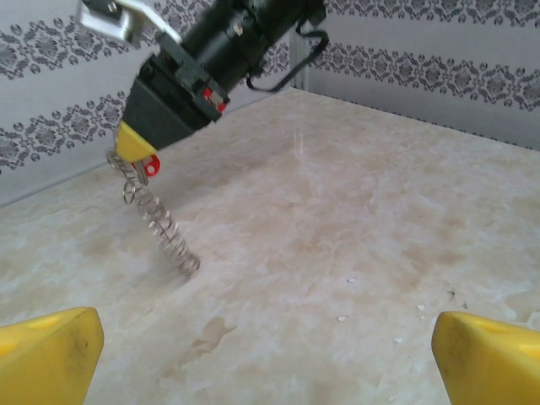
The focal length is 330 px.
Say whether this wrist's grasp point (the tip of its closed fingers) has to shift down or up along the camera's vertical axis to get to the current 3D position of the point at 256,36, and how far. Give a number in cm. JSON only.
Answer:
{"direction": "up", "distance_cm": 16.3}

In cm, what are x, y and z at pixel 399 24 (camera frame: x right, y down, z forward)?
(28.3, -38.0, 68.9)

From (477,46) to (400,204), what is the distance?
380 mm

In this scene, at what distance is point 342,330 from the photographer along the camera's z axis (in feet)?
1.048

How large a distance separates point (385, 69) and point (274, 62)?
28.3 cm

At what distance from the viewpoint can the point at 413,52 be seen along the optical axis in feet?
2.275

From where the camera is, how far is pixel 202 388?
11.25 inches

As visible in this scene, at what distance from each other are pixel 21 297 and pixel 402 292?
0.428 metres

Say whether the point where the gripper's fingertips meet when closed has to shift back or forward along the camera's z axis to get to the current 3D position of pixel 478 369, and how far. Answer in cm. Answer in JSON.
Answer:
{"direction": "back", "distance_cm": 1.8}

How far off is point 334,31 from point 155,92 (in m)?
0.700

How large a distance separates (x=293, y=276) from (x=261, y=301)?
4.8 cm

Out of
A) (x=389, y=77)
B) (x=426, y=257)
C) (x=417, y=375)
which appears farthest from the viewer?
(x=389, y=77)

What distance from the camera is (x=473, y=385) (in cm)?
7.7

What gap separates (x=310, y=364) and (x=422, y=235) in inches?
8.76

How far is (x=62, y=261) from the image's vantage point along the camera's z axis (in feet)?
1.385

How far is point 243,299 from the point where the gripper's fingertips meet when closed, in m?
0.273

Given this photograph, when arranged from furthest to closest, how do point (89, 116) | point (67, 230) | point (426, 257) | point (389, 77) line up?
point (389, 77) → point (89, 116) → point (67, 230) → point (426, 257)

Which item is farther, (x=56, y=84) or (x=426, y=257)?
(x=56, y=84)

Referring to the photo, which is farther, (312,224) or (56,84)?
(56,84)

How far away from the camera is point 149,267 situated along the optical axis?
40.2cm

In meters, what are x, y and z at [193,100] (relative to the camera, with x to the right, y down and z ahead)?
(-0.055, -0.082, 0.258)

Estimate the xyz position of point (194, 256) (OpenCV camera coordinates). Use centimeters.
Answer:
(-8.3, 6.0, 39.4)

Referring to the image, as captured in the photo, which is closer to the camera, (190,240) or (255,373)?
(255,373)

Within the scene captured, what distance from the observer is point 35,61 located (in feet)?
1.707

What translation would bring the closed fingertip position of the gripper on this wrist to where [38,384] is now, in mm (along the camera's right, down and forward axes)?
(-50, 4, -23)

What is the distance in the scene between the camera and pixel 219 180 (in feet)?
1.794

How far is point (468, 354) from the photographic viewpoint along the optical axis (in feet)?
0.261
